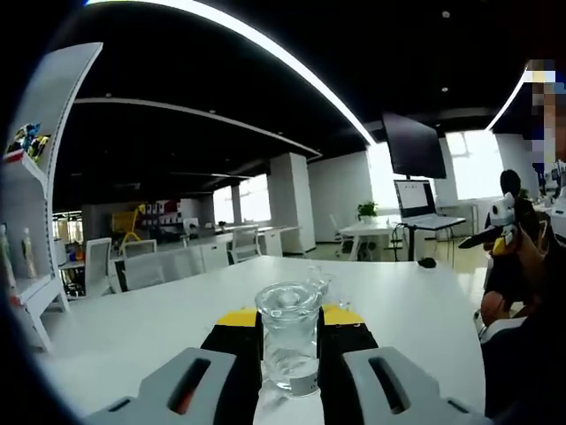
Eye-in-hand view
Comparing point (252,241) and point (300,194), the smaller distance from the camera belongs to point (252,241).
A straight line from point (295,143) to point (314,166) would be 1.61m long.
The distance between the lens and point (295,143) is 4.14m.
Point (348,190) sits 5.04m from the camera.
The direct distance between point (348,190) and point (252,241) works out to 3.27m.
The range from the camera to point (190,319) is 0.46m.
Between point (236,268) and point (314,166), the one closer to the camera is point (236,268).
The Euclidean distance from point (300,194) to point (236,268) measures 3.78m.
